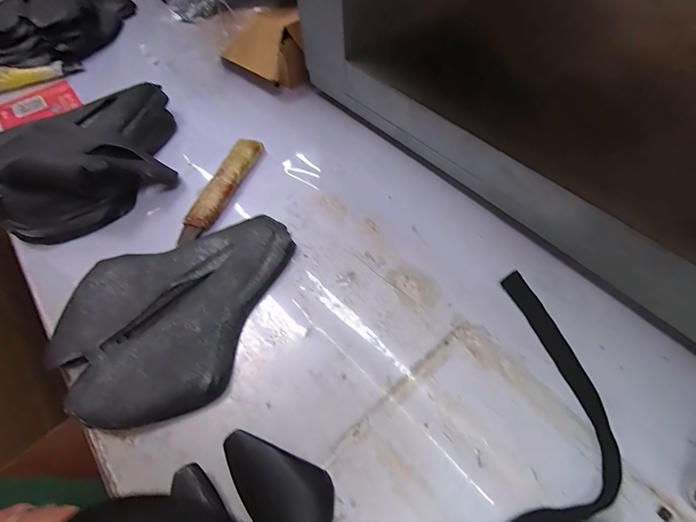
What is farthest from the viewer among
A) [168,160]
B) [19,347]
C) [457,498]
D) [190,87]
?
[19,347]

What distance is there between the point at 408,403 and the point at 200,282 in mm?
245

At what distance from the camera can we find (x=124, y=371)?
332 mm

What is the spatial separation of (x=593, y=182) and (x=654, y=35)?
0.273m

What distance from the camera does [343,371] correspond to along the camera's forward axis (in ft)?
1.142

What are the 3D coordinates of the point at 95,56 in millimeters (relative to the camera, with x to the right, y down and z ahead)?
(-468, -379, 654)

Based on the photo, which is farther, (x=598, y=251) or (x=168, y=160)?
(x=168, y=160)

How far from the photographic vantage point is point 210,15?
532 mm

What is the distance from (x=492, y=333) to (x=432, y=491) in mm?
154

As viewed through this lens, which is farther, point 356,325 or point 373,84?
point 373,84

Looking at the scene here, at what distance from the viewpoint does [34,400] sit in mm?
1215

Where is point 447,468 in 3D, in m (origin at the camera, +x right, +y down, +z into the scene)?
(0.081, 0.169, 0.302)

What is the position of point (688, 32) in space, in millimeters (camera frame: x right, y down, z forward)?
(453, -304, 488)

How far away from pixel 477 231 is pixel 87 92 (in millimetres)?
729

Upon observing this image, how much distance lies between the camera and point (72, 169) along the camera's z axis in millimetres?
408

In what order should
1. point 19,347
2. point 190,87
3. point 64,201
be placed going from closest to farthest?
point 64,201
point 190,87
point 19,347

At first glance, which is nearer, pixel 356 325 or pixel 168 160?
pixel 356 325

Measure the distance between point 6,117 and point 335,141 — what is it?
56.0 cm

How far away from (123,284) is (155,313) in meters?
0.048

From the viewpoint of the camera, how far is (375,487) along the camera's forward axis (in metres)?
0.298

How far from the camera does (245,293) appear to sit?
37.8 centimetres

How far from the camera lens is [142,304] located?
0.368m

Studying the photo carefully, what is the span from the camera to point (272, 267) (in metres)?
0.399
